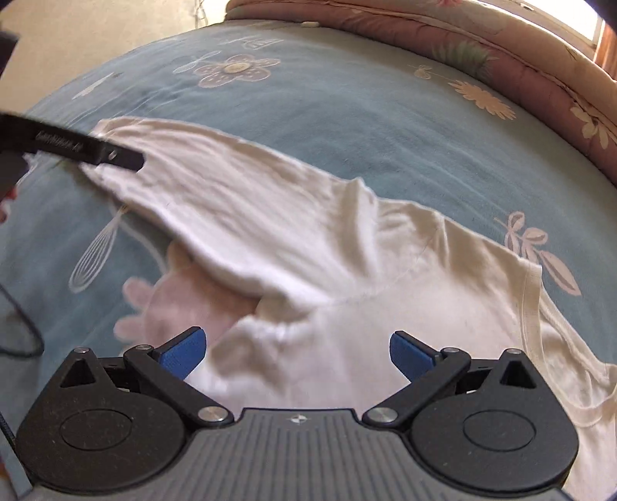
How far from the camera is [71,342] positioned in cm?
16.9

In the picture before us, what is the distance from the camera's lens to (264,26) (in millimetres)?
680

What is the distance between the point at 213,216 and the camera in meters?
0.233

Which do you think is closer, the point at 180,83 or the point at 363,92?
the point at 363,92

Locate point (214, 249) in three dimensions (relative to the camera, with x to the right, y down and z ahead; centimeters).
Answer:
(-6.3, -1.2, 20.9)

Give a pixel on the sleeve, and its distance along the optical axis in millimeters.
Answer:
(231, 200), 240 millimeters

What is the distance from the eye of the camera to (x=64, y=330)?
173mm

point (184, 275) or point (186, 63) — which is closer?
point (184, 275)

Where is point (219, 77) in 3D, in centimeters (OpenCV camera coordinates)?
(-13.8, -32.7, 41.1)

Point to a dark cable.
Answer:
(40, 340)

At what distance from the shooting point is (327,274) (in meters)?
0.201

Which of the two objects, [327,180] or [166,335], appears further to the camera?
[327,180]

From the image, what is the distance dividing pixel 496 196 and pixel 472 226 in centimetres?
7.2

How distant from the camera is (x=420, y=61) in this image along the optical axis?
504 millimetres

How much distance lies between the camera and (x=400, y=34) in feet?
1.771

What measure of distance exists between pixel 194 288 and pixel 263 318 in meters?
0.057

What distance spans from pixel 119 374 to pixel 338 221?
194 millimetres

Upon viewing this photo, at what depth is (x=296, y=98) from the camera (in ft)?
1.143

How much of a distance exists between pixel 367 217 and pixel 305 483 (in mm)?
211
